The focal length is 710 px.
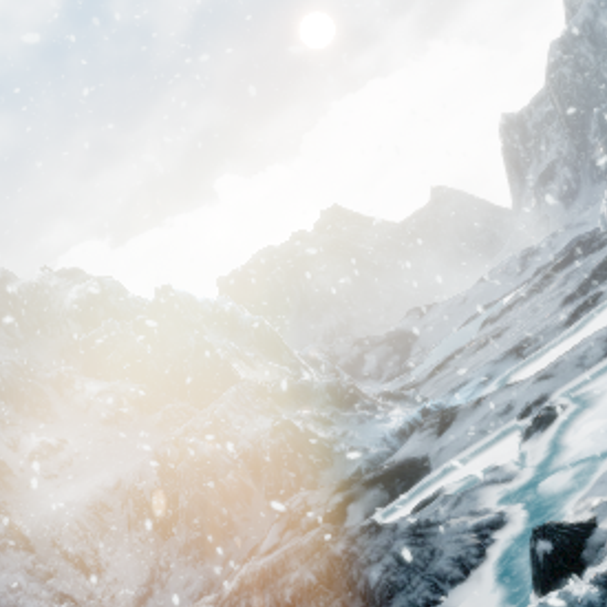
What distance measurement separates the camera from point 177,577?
24.8 meters

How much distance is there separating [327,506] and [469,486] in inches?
208

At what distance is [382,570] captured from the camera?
11452 millimetres

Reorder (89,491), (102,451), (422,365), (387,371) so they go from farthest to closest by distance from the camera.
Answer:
(387,371) → (422,365) → (102,451) → (89,491)

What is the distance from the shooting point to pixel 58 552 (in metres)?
27.0

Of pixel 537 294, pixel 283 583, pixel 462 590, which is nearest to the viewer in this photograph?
pixel 462 590

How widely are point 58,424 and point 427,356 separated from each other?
34.3 m

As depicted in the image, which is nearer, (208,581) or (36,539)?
(208,581)

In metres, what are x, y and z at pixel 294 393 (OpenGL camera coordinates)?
(-0.52, -3.61, -30.14)

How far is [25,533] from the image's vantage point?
2969cm

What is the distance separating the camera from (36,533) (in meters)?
29.7

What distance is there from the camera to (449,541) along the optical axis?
11.8 metres

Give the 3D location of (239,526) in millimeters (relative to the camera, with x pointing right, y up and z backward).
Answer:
(-2334, -7475, -25151)

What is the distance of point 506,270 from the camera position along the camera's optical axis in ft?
247

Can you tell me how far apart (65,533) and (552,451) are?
65.9 ft

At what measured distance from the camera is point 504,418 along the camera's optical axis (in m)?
18.5

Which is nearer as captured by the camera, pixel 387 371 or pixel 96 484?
pixel 96 484

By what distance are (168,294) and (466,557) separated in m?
38.2

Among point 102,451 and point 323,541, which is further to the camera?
point 102,451

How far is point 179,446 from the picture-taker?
28.0 m

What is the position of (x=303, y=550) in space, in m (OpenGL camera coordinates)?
(-0.08, -4.10, -12.57)

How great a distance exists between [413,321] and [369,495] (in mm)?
62975

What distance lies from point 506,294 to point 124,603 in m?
51.2
